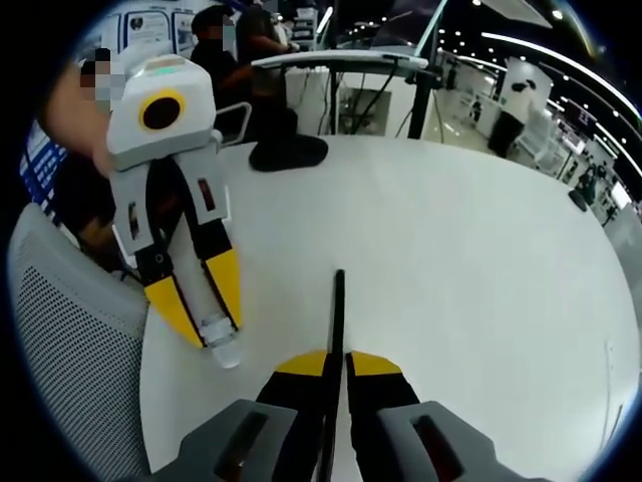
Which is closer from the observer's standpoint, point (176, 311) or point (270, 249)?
point (176, 311)

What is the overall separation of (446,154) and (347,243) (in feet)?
0.897

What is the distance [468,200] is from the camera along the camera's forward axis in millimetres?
222

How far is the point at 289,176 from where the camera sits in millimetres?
234

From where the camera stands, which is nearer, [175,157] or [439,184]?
[175,157]

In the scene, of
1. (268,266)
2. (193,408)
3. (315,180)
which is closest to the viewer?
(193,408)

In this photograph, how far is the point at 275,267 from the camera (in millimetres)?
160

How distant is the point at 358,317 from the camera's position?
137 mm

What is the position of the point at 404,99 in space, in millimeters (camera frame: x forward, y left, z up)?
(1167, -528, 1065)

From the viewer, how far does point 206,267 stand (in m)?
0.115

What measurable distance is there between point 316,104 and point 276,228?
1370mm

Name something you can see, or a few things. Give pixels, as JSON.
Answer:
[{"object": "thin black cable", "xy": [337, 300]}]

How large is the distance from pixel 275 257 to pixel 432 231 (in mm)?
146

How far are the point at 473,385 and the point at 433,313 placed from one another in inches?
2.61

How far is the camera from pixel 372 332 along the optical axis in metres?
0.131

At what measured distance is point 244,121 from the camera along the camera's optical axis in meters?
0.852

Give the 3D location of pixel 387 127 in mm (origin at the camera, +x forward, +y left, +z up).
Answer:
(1417, -446, 957)

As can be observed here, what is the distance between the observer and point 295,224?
0.187 meters
